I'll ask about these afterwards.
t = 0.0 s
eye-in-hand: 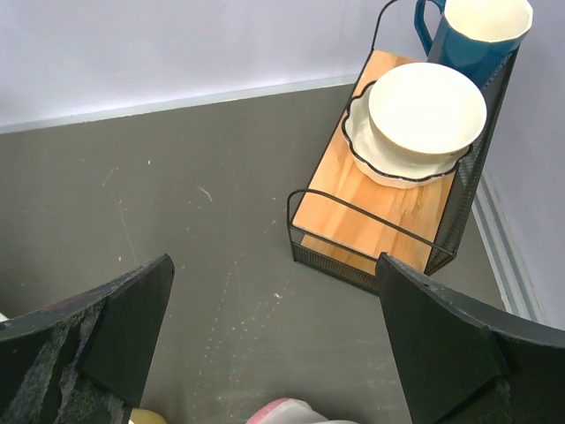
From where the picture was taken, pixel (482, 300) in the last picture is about 50.7 cm away.
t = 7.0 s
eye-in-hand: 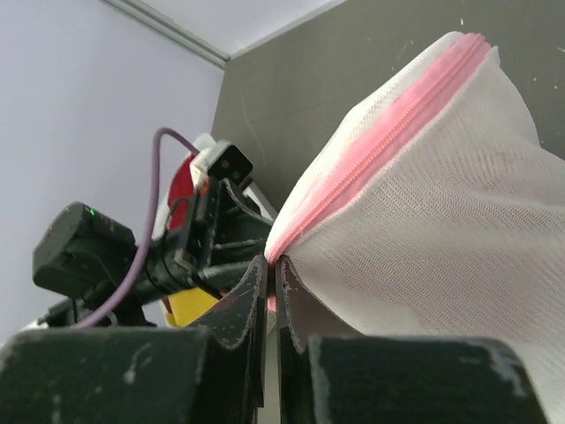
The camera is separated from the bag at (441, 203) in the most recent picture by 15.5 cm.
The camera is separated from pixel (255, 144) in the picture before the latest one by 64.5 cm.
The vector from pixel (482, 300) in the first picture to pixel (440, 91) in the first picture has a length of 32.3 cm.
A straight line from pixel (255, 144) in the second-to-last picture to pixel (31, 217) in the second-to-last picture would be 43.1 cm long.
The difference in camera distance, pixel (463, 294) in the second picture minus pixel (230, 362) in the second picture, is 12.1 cm.
